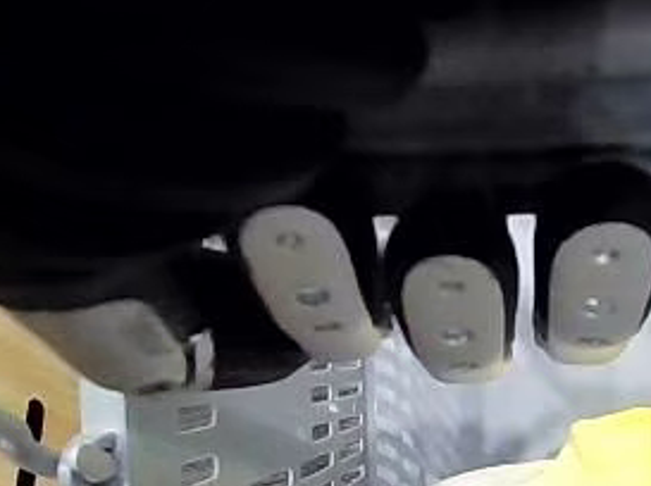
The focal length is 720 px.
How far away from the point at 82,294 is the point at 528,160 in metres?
0.049

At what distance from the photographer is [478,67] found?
0.236 feet

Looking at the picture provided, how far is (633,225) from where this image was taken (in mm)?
73

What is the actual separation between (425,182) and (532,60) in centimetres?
2.0

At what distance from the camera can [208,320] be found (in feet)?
0.326

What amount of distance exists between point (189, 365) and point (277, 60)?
0.054 metres

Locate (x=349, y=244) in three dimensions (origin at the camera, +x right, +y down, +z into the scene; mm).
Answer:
(3, 0, 84)

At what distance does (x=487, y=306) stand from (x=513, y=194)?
0.53 inches

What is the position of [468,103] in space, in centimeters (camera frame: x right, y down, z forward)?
(1.4, -1.4, 7.5)

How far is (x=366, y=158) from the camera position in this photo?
0.082 metres

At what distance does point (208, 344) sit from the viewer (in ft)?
0.331

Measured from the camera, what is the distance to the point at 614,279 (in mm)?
80

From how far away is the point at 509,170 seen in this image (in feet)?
0.271

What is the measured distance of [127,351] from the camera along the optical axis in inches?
3.76

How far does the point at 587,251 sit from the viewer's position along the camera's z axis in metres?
0.077

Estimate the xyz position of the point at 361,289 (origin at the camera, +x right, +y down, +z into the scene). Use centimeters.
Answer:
(0.4, 0.6, 9.1)
